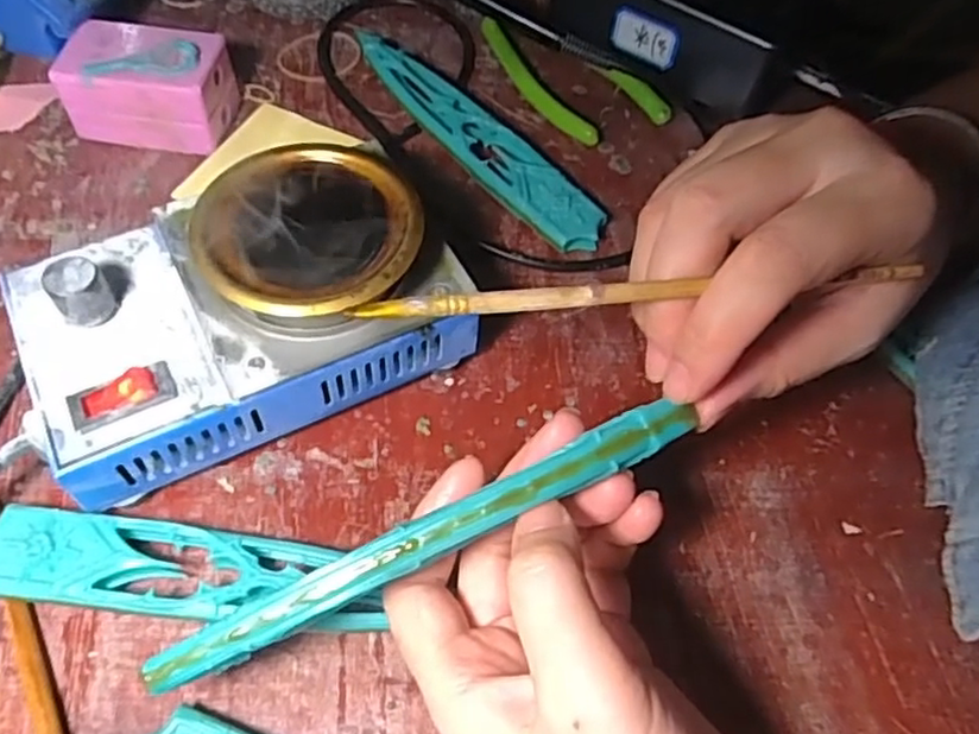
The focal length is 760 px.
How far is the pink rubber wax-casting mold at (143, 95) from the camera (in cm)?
36.0
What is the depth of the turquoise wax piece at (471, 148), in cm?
37.4
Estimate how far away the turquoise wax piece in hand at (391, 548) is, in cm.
21.3
